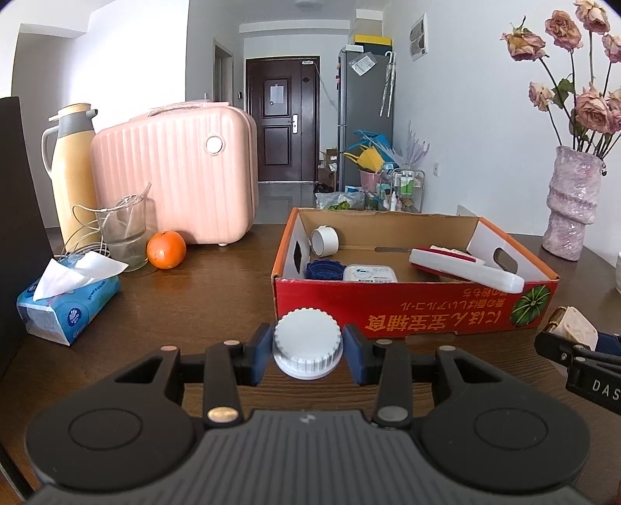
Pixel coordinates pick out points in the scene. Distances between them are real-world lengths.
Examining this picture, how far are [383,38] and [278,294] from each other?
327.7cm

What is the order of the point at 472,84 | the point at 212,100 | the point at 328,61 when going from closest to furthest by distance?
1. the point at 472,84
2. the point at 212,100
3. the point at 328,61

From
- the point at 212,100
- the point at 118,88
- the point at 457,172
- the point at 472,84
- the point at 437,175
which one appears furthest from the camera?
the point at 212,100

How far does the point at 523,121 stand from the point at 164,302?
4.077ft

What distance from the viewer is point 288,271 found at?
297 mm

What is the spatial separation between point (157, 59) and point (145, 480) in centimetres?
305.3

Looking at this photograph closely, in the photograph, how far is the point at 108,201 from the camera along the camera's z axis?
42.7cm

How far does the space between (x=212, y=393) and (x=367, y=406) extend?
17.9cm

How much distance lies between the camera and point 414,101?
200.5cm

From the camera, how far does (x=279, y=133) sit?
171.30 inches

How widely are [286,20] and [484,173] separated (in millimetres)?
3954

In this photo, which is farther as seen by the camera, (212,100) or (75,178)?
(212,100)

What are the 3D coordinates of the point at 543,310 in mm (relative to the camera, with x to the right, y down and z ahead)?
(283, 62, 261)

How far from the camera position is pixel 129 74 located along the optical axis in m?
2.000

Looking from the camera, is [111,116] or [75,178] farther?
[111,116]

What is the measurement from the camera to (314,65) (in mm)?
3824

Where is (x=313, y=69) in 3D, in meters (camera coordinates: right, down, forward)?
(0.078, -2.965, 3.861)

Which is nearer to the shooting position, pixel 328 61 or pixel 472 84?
pixel 472 84

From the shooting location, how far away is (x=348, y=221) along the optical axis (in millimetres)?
460

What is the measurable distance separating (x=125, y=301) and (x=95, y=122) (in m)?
3.115

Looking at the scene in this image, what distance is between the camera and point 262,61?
12.465 ft

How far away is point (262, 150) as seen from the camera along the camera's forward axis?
4.477m

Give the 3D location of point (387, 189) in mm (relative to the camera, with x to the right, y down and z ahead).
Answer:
(598, -526, 2099)
